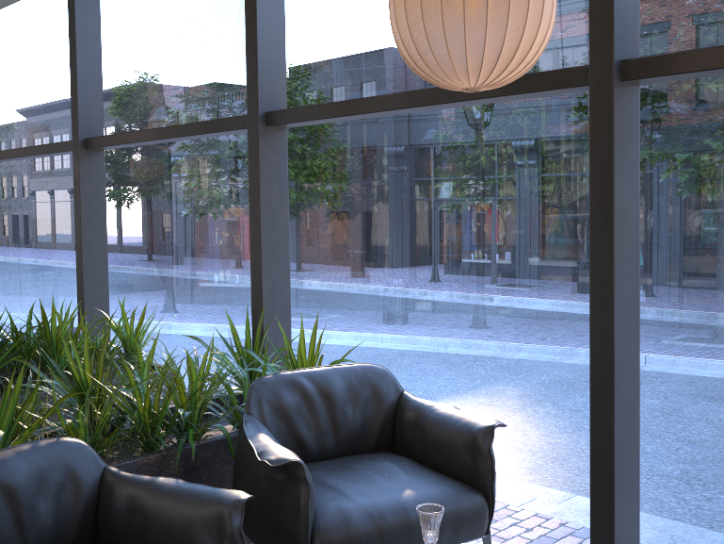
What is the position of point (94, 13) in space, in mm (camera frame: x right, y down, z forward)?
(-1923, -1855, 5943)

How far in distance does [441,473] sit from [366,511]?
482 millimetres

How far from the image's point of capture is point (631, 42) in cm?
307

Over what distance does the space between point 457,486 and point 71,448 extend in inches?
56.4

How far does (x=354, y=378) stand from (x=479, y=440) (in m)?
0.68

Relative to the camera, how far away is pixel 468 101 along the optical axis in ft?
11.6

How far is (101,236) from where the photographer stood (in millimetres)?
6067

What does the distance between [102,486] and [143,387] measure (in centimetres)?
67

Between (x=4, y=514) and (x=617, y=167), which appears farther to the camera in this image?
(x=617, y=167)

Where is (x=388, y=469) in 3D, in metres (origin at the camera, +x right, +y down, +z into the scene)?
(0.11, 0.79, 3.39)

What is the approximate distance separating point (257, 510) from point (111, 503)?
52 centimetres

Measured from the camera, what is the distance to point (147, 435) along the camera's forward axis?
11.2 ft

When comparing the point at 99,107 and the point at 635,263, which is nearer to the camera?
the point at 635,263

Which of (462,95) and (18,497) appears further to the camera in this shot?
(462,95)

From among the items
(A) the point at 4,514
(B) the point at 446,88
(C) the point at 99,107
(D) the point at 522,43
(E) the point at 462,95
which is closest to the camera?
(D) the point at 522,43

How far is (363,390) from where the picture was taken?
12.1ft

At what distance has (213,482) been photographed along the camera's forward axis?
357 centimetres

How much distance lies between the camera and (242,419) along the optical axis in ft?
11.2

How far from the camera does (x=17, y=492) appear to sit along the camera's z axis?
8.83ft

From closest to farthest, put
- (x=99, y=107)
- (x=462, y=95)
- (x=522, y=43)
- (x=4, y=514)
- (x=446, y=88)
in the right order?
(x=522, y=43) < (x=446, y=88) < (x=4, y=514) < (x=462, y=95) < (x=99, y=107)

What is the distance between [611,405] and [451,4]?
1.67 meters

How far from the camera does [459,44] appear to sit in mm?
2170

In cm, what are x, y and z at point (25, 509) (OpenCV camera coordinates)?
(-108, 76, 271)
